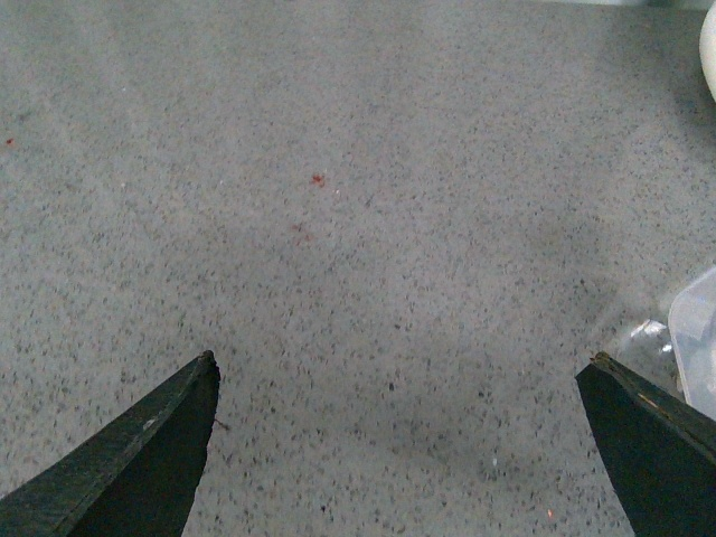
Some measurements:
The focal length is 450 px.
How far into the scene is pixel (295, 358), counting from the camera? 22.6 centimeters
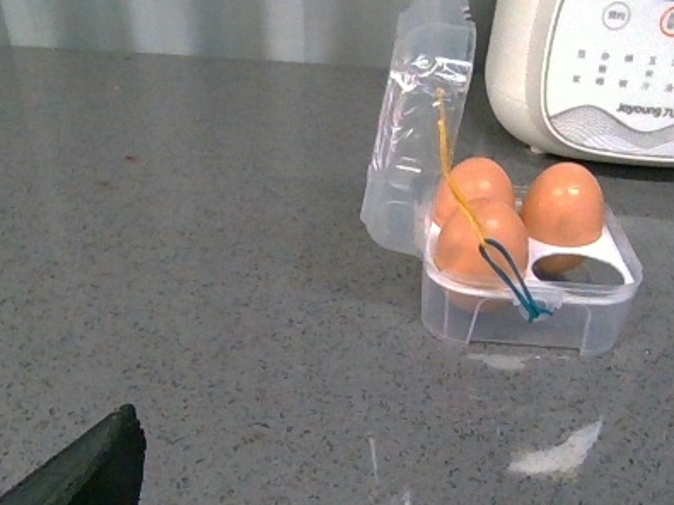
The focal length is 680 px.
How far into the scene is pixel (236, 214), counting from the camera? 42.4 centimeters
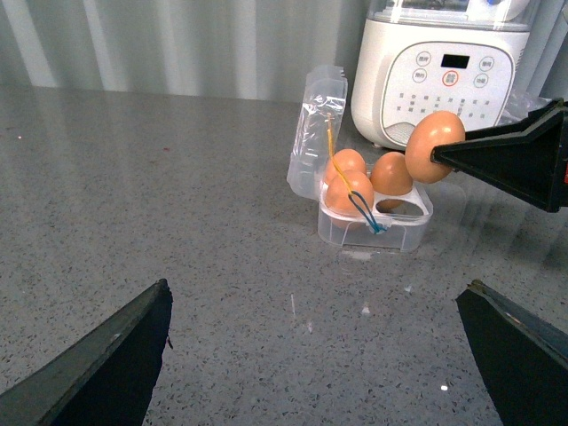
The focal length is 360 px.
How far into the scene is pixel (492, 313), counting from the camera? 8.6 centimeters
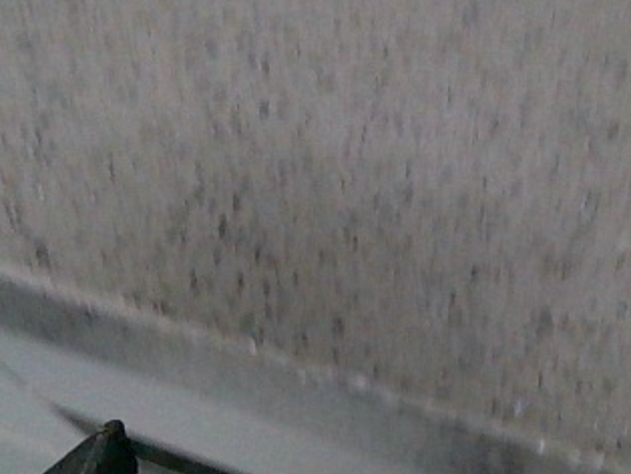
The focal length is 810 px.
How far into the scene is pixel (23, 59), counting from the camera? 21.1 centimeters
